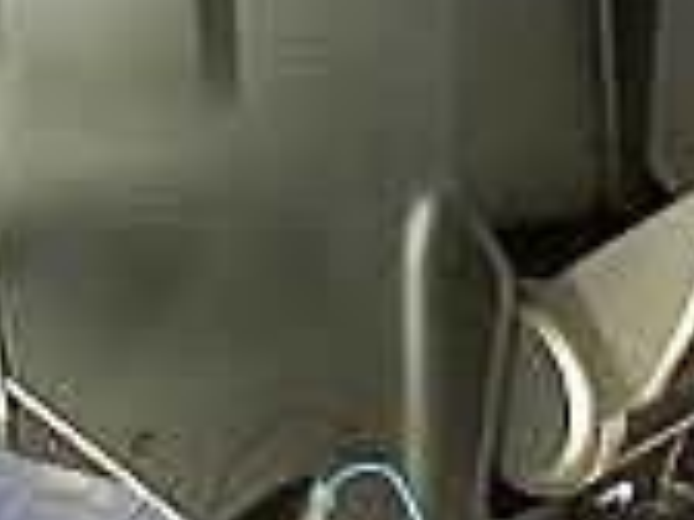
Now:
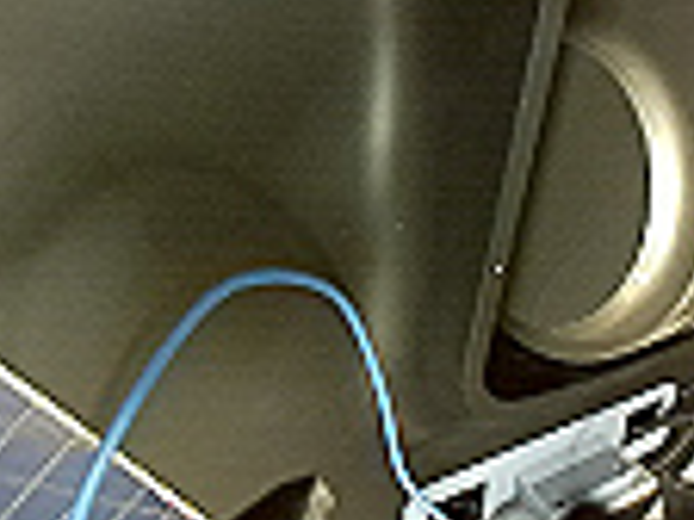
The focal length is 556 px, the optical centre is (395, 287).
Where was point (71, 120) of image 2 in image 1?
[253, 397]
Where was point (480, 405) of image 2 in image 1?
out of view
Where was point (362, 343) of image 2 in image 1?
[405, 493]
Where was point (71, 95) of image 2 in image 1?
[254, 385]
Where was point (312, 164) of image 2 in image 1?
[374, 391]
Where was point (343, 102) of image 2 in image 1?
[390, 354]
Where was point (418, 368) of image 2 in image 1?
[441, 504]
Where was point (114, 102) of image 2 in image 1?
[274, 383]
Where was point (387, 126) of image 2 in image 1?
[415, 363]
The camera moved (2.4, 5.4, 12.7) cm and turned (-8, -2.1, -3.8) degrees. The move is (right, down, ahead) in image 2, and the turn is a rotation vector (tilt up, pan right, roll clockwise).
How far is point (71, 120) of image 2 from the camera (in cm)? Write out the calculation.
Same point in image 1: (253, 397)
Lens distortion: small
Corrected for the turn = (253, 397) rotated by (8, 2.1, 3.8) degrees = (272, 309)
Shift in x = 272 − 71 = 201 px
Pixels from centre = 272 − 395 = -123 px
Depth = (focal length × move right − pixels from centre × move ahead) / shift = (556 × 2.4 − (-123) × 12.7) / 201 = (1334.4 − (-1562.1)) / 201 = 2896.5 / 201 = 14.4 cm
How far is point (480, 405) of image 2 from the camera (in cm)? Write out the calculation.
Same point in image 1: out of view, so can't triangulate
Depth ≈ 23.2 cm
